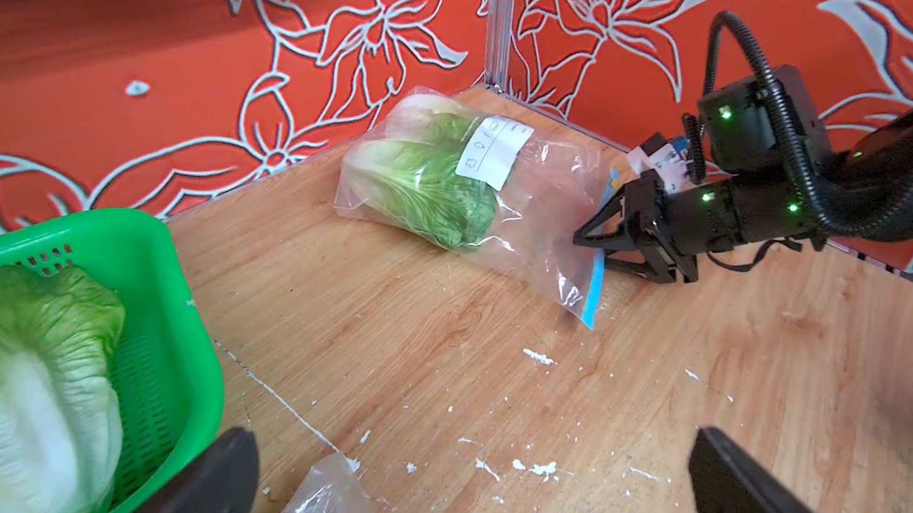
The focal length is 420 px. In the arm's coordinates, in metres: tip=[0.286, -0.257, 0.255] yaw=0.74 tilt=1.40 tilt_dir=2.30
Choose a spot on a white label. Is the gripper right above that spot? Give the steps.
White label: pixel (492, 149)
Where the gripper would land: below the image
Gap right in the image ≈ 0.020 m
Gap up in the image ≈ 0.357 m
Image right, in the arm's axes = (cos(yaw), sin(yaw)) = (cos(0.74), sin(0.74)) = (0.738, 0.674)
Image up, in the arm's axes = (-sin(yaw), cos(yaw)) = (-0.674, 0.738)
Move = gap right · image right + gap up · image up = 0.020 · (0.738, 0.674) + 0.357 · (-0.674, 0.738) = (-0.226, 0.277) m
Target = tip + move = (0.286, -0.257) + (-0.226, 0.277) = (0.060, 0.020) m
Distance to move = √((-0.226)² + 0.277²) = 0.357 m
Lined up (within 0.02 m)? 0.357 ≥ 0.02, so no
